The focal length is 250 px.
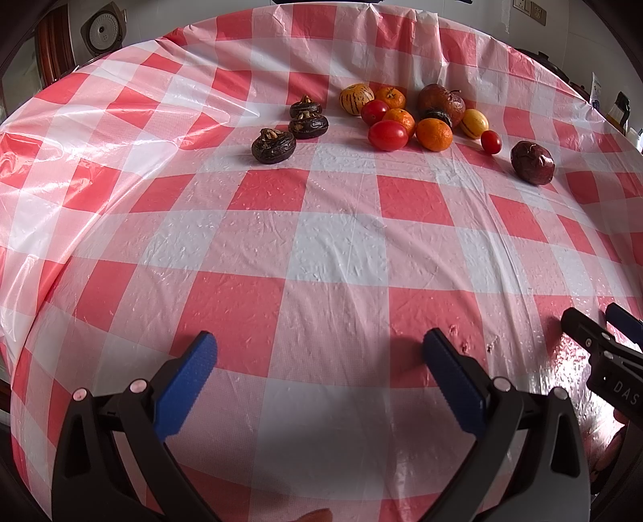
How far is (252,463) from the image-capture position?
78 millimetres

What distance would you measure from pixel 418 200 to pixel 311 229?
89mm

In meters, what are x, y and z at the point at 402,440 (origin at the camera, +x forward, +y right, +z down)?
(0.084, 0.036, 0.078)

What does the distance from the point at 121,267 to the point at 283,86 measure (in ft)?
0.989

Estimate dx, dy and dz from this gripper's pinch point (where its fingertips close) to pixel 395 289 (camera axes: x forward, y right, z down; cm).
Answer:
(0.1, 4.1, -2.1)

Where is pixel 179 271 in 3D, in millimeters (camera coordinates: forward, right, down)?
(140, -90, 5)

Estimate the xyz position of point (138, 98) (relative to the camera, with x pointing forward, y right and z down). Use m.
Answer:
(0.174, -0.207, -0.187)

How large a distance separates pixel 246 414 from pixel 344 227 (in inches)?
4.84

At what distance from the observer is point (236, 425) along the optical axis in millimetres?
89

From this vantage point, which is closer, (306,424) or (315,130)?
(306,424)

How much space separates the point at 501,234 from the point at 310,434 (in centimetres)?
19.1

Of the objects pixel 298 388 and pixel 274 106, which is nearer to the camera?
pixel 298 388

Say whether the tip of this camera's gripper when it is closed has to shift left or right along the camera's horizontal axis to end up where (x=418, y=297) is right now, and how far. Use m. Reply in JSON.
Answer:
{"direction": "right", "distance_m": 0.054}

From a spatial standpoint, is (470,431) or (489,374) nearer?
(470,431)

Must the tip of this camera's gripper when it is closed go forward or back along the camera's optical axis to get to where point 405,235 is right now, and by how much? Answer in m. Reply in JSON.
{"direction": "forward", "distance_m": 0.024}

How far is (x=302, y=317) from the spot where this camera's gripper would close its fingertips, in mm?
15

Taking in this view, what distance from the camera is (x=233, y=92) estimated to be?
268 mm

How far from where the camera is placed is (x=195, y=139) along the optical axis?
248 millimetres

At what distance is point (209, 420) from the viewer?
89 mm

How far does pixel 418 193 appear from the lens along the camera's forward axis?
184mm

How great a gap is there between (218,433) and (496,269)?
0.621 ft

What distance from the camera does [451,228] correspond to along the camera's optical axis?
0.160 m

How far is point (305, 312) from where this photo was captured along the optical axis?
12.4 cm

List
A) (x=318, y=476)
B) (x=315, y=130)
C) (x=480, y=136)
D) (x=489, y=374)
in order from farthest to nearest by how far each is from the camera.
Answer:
(x=480, y=136) → (x=315, y=130) → (x=489, y=374) → (x=318, y=476)

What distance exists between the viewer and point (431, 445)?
81 mm

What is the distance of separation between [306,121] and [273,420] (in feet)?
0.843

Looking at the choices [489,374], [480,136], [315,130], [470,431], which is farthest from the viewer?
[480,136]
